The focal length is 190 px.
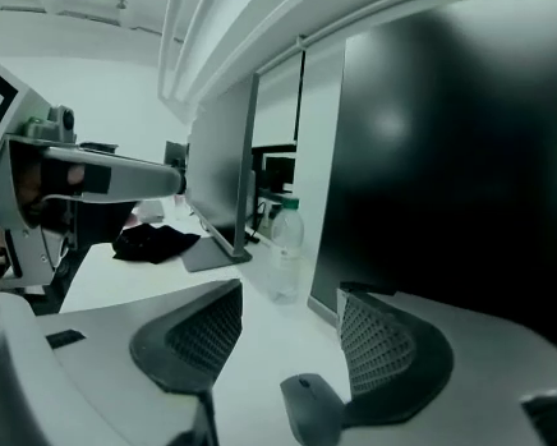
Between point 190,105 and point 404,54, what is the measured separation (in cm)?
297.1

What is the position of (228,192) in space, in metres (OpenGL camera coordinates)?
(-0.091, 0.053, -0.338)

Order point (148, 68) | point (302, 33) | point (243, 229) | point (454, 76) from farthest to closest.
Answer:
point (148, 68)
point (302, 33)
point (243, 229)
point (454, 76)

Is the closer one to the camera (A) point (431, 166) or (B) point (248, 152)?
(A) point (431, 166)

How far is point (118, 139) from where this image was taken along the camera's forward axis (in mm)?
1998

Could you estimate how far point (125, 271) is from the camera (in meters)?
0.415

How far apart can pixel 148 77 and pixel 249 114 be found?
3060 mm

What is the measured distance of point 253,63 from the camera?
103.7cm

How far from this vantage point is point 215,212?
15.88 inches

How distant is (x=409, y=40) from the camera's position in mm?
95

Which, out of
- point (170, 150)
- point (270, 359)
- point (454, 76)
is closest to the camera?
point (454, 76)

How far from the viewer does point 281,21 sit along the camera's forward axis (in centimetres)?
61.6

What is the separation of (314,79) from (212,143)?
679mm

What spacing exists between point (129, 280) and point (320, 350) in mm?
417

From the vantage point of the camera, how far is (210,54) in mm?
1190

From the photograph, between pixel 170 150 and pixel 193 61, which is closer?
pixel 170 150

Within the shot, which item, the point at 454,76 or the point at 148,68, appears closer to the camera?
the point at 454,76

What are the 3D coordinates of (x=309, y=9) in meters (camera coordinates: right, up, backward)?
(0.127, 0.915, -0.520)

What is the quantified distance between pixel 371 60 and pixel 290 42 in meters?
1.061

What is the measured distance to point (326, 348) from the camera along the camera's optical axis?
283 mm

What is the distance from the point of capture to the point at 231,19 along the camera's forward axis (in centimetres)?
83.0

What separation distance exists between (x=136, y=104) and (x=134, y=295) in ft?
9.535

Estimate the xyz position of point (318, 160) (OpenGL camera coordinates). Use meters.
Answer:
(0.177, 0.272, -0.801)
